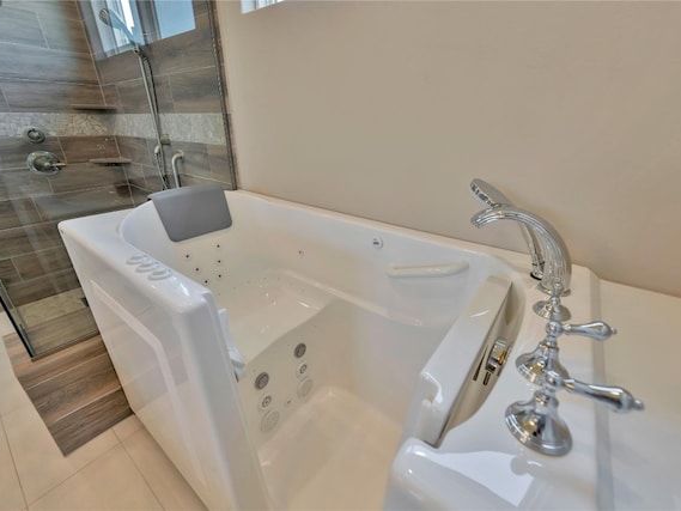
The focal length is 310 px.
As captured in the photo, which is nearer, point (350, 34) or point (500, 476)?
point (500, 476)

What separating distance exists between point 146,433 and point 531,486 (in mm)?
1394

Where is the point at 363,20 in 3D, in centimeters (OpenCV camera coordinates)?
(7, -77, 100)

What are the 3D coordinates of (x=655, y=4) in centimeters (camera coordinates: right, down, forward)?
(64, -51, 61)

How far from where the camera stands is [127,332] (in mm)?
807

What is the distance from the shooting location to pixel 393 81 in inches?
39.5

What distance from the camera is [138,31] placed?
169 centimetres

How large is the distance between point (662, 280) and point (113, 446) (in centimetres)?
183

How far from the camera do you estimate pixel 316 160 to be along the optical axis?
1305 millimetres

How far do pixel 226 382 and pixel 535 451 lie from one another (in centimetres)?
52

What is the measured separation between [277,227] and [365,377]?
76cm

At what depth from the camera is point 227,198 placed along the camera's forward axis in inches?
61.3

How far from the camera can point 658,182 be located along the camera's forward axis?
0.69 meters

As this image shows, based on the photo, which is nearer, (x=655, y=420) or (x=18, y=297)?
(x=655, y=420)

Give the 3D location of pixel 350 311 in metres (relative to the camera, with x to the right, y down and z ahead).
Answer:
(0.04, 0.22, 1.20)

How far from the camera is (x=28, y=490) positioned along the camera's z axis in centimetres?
104

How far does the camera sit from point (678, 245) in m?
0.71

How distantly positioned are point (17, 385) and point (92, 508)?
882 mm

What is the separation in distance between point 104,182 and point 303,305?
74.1 inches

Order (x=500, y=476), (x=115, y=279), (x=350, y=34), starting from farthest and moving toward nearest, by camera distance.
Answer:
1. (x=350, y=34)
2. (x=115, y=279)
3. (x=500, y=476)

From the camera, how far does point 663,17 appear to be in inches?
24.1

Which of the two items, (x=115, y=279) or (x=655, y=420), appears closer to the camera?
(x=655, y=420)

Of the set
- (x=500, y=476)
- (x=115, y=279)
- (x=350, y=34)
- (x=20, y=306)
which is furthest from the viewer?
(x=20, y=306)
